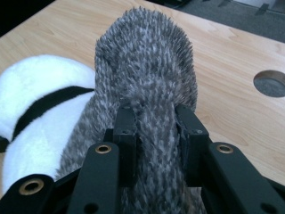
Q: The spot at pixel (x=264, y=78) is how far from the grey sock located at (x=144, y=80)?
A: approximately 26.7 centimetres
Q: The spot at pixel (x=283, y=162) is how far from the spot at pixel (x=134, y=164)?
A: approximately 22.1 centimetres
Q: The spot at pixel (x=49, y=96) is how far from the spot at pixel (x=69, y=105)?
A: approximately 3.0 centimetres
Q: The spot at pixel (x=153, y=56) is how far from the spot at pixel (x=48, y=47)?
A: approximately 37.8 centimetres
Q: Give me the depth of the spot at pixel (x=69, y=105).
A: approximately 17.5 centimetres
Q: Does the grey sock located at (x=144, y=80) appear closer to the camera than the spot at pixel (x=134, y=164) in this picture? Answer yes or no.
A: no
